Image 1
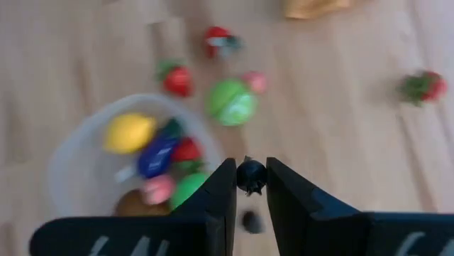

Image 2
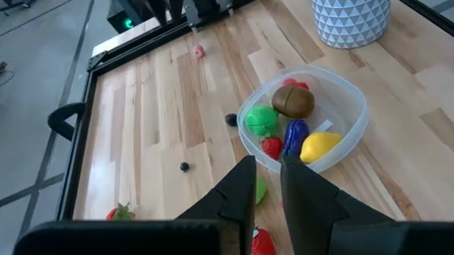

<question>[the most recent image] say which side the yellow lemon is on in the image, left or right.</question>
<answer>right</answer>
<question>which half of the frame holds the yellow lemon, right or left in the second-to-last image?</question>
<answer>left</answer>
